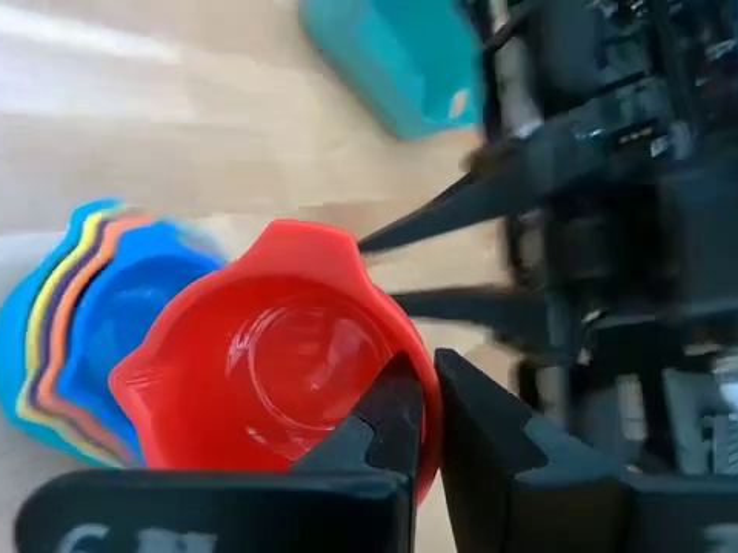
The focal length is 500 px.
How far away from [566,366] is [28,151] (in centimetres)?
23.9

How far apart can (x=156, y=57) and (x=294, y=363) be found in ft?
0.688

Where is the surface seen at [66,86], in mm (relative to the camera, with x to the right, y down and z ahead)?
(-131, -82, 216)

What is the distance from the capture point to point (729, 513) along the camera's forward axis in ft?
0.114

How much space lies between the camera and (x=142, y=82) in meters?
0.245

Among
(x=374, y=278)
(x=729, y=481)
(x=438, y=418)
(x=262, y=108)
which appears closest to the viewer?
(x=729, y=481)

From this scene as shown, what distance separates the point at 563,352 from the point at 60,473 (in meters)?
0.203

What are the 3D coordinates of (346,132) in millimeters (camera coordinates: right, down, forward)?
(-16, -105, 366)

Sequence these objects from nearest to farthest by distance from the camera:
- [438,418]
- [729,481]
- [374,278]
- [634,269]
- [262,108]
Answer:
[729,481] < [438,418] < [634,269] < [262,108] < [374,278]

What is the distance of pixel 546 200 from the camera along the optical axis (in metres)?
0.198

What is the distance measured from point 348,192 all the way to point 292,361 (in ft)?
0.819

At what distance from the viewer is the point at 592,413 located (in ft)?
0.661

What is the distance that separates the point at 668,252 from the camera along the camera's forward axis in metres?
0.166

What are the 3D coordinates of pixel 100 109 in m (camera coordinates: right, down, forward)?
(-0.122, -0.076, 0.226)

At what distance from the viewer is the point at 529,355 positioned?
208mm

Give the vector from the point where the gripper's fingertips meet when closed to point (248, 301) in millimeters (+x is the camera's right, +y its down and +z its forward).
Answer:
(-39, -14, 4)

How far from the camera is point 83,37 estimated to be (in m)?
0.226

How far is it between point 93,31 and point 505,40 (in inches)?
7.32

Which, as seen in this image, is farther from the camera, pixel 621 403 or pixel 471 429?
pixel 621 403

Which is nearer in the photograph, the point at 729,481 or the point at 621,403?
the point at 729,481

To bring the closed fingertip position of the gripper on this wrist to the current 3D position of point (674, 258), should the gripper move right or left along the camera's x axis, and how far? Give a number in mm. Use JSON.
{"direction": "right", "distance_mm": 89}

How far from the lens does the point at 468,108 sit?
42.3cm

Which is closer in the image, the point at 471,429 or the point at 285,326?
the point at 471,429

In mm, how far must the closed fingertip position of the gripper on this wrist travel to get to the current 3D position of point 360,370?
16

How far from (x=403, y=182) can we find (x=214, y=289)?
1.058 feet

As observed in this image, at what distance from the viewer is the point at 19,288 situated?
15.4cm

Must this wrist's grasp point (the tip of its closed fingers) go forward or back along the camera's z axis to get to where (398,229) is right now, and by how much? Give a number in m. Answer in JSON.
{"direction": "forward", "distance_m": 0.091}
